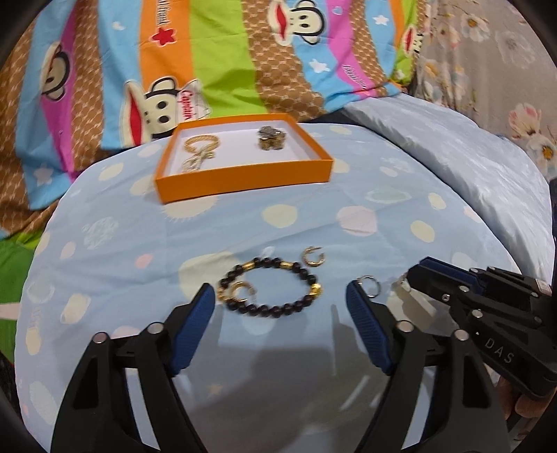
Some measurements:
<question>The point at 297,279 — depth?</question>
<answer>16.2 cm</answer>
<question>Distance between the point at 264,288 and the point at 344,253 please</question>
<answer>7.7 cm</answer>
<question>What depth would a depth sensor at the camera report for the point at 344,253?</question>
<answer>18.1 cm</answer>
